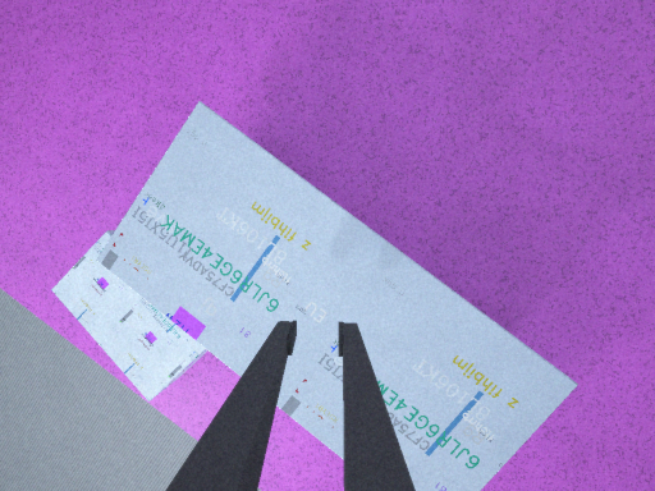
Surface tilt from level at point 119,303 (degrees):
0
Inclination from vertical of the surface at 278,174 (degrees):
90
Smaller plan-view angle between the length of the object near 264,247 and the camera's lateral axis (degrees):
37
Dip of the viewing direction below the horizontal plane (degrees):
82
